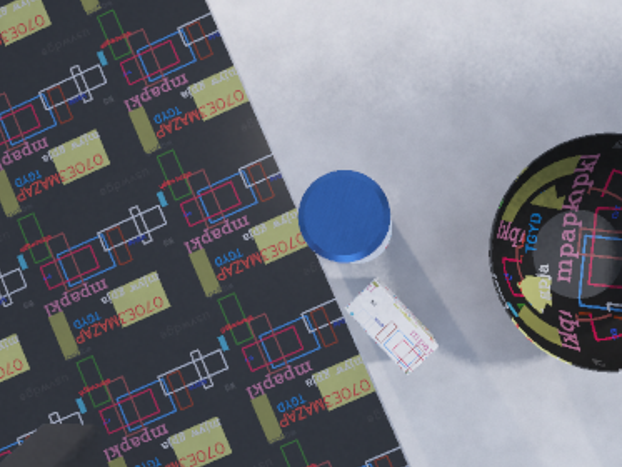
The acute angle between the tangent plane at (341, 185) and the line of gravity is 89°.
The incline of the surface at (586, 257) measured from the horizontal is 0°.
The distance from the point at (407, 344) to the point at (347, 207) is 11 cm.
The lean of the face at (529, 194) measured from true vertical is 33°.
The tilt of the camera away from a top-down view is 8°.
